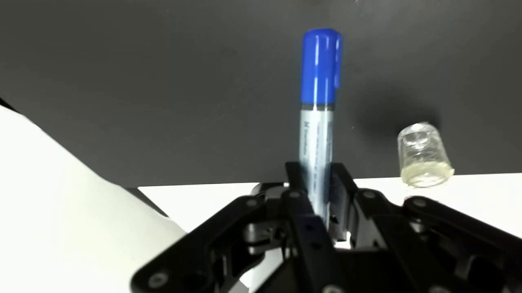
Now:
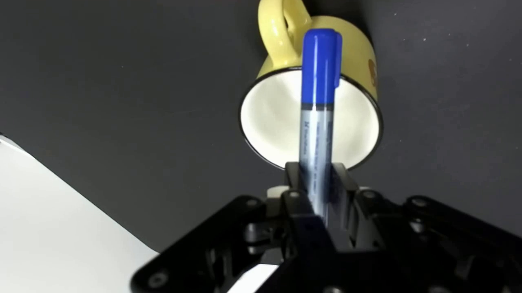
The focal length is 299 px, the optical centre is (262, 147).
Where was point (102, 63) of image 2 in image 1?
out of view
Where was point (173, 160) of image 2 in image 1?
[125, 36]
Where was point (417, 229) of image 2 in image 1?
on the gripper
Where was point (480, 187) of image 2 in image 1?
[453, 51]
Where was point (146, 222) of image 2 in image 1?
[97, 136]
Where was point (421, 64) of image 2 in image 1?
out of view
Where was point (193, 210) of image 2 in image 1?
[151, 113]
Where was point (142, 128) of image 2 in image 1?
out of view
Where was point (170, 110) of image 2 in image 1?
out of view
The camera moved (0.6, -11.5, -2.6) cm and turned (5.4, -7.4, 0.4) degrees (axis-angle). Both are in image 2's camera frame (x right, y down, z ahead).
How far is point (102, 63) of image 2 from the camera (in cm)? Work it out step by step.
Same point in image 1: out of view, so can't triangulate
Depth ≈ 31.3 cm
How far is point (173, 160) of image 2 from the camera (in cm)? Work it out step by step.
Same point in image 1: (125, 36)
Lens distortion: small
With the camera's turn undone = (125, 36) rotated by (-5.4, 7.4, -0.4) degrees = (172, 72)
Parallax in y = 72 − 160 = -88 px
Pixels from centre = 72 − 147 = -75 px
Depth = (focal length × move down − pixels from centre × move ahead) ÷ parallax = (299 × (-11.5) − (-75) × (-2.6)) ÷ (-88) = (-3438.5 − 195) ÷ (-88) = -3633.5 ÷ (-88) = 41.3 cm
